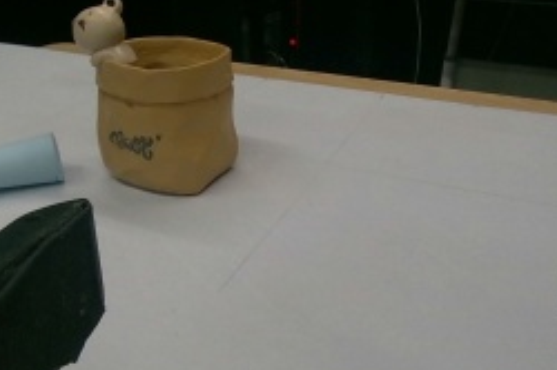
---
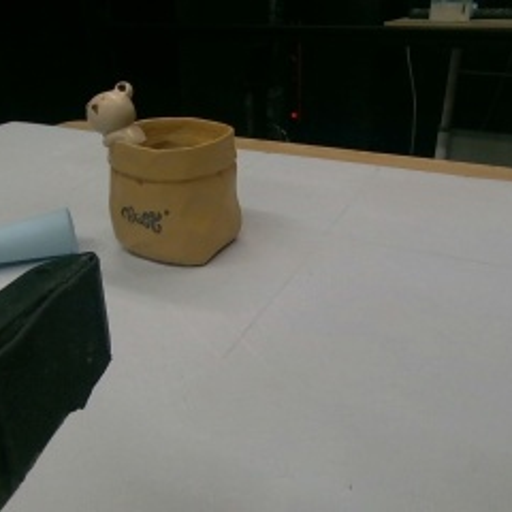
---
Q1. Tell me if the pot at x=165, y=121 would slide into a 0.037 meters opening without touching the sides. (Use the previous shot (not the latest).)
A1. No.

